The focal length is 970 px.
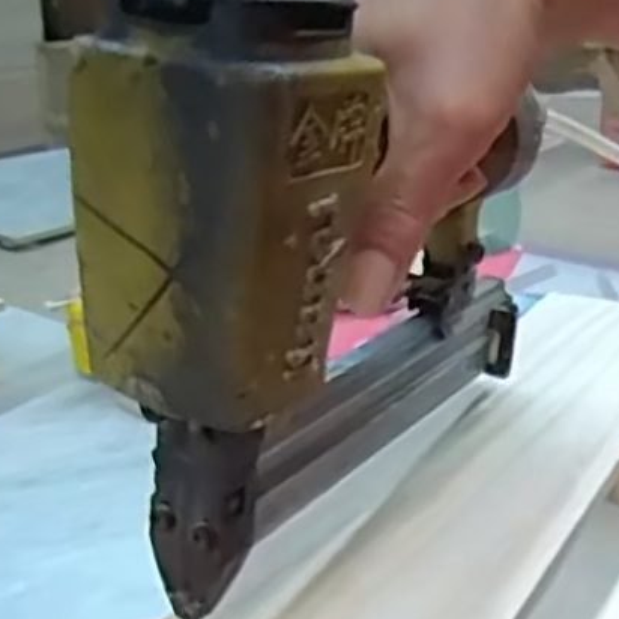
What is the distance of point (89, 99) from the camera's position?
21.7cm

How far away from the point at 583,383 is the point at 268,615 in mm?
211

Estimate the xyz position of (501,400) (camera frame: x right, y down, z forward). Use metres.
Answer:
(0.083, 0.039, 0.423)

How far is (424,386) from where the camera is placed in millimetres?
354

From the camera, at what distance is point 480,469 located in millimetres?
369

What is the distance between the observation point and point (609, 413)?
0.410 m

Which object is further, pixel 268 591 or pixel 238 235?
pixel 268 591

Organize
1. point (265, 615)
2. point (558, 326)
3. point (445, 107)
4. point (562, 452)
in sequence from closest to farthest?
point (445, 107)
point (265, 615)
point (562, 452)
point (558, 326)

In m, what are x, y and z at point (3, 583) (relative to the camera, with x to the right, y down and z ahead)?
(-0.160, 0.143, 0.517)

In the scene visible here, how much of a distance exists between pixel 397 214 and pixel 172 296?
7.3 centimetres

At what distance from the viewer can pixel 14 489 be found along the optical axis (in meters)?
0.612

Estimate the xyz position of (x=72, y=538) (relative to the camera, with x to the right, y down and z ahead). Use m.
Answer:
(-0.135, 0.130, 0.562)

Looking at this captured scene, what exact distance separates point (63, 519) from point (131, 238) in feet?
1.316

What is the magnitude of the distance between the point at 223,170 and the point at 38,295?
973 millimetres

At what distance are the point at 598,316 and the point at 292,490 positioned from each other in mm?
288

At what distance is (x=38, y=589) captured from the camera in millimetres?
515

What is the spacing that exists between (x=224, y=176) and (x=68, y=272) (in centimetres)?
98.4

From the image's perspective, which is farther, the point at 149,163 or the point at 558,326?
the point at 558,326

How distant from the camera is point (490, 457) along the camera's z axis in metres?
0.376

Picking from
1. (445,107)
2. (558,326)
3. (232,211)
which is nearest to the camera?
(232,211)

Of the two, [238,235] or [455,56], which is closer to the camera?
[238,235]

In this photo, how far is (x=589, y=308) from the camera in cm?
52.6

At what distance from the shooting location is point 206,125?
201mm
